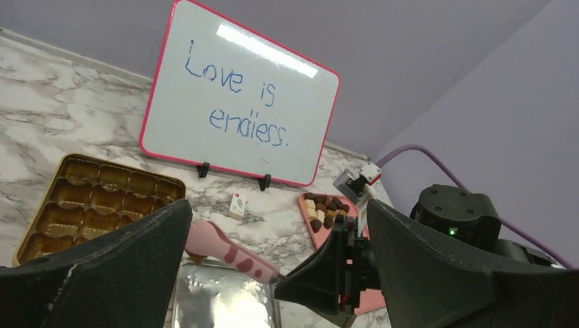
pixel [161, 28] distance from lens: 63.8 cm
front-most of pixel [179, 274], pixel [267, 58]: Pixel [179, 274]
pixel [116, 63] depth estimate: 67.1 cm
